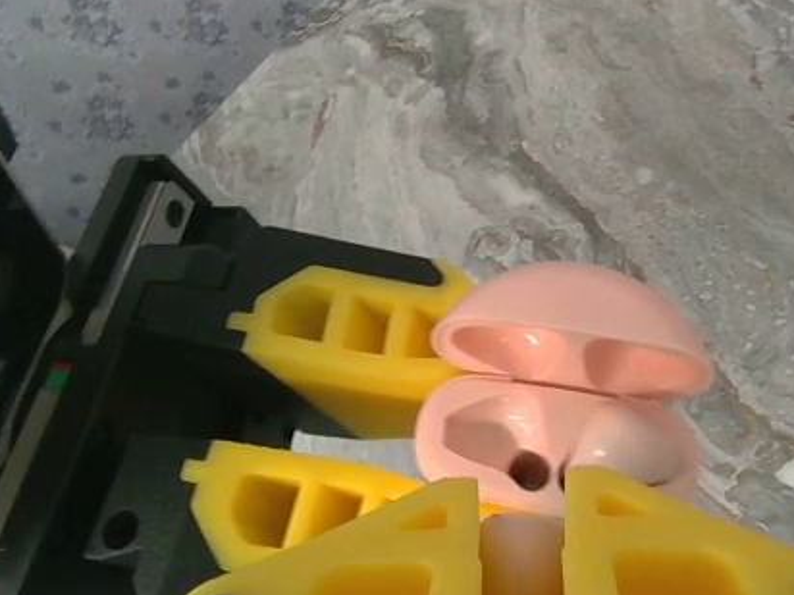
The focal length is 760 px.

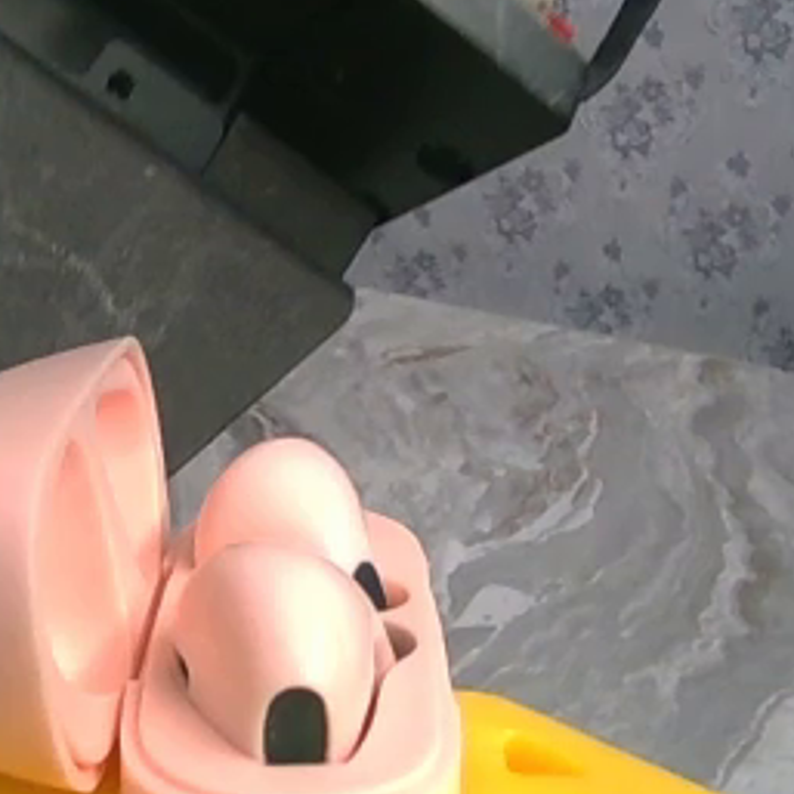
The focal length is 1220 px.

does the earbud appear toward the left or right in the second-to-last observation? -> right
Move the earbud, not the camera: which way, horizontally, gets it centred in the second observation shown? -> right
